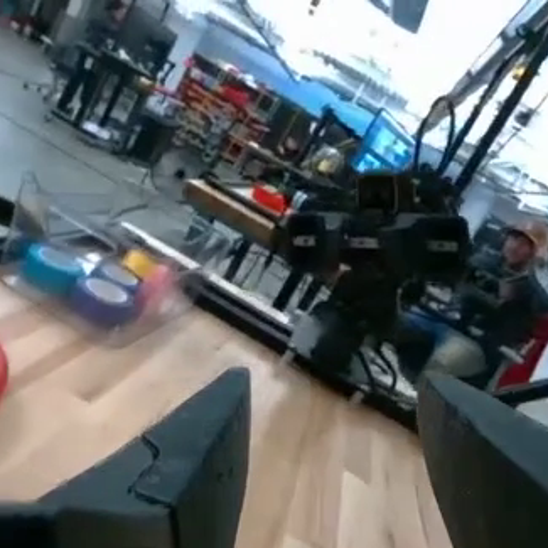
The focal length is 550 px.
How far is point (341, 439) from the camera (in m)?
0.607
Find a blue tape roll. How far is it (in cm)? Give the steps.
Location: (53, 270)
Endpoints: (26, 258), (74, 282)
Size in pixels = √((74 - 26)² + (282 - 258)²) = 54 px
Actual size ≈ 5.2 cm
Depth = focal length × actual size / size in pixels = 550 × 5.2 / 54 = 53.0 cm
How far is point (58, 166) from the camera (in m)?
4.271
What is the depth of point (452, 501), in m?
0.089
